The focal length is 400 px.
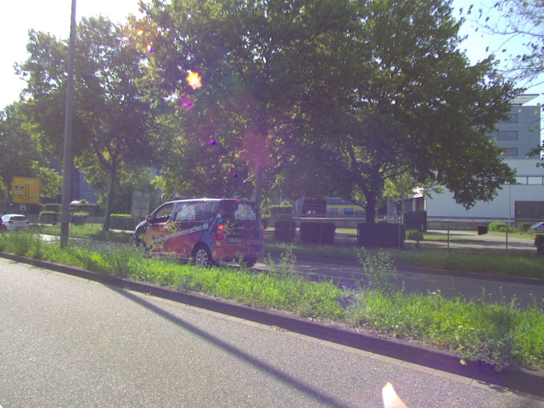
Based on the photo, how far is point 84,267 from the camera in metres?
8.86

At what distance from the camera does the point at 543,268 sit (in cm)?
1054

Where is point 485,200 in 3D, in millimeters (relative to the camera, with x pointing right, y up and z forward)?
(12511, 213, 23729)

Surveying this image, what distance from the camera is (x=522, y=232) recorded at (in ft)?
157

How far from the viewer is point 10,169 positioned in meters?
43.4

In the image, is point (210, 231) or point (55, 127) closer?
point (210, 231)

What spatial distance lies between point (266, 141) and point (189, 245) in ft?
34.0

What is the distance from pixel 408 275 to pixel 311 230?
48.3 feet

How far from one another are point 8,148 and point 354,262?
42.5 meters

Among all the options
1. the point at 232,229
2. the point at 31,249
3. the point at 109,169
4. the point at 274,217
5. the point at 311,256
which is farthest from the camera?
the point at 109,169

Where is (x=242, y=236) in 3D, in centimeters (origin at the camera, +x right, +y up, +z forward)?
(-71, -76, 959)

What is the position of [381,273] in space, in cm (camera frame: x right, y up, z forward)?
(308, -191, 1127)

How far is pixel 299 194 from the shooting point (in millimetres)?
26609

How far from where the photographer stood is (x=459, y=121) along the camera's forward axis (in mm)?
19716

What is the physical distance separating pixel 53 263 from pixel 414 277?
9324 millimetres

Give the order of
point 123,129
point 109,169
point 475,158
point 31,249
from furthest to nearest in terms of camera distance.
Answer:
1. point 109,169
2. point 123,129
3. point 475,158
4. point 31,249

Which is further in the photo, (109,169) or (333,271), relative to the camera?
(109,169)

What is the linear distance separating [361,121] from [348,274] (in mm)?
9047

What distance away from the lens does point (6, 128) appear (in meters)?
43.7

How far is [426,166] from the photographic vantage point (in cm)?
2035

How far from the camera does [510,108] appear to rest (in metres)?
22.0

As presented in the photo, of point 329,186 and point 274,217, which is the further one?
point 329,186

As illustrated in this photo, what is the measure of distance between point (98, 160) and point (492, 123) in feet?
91.6
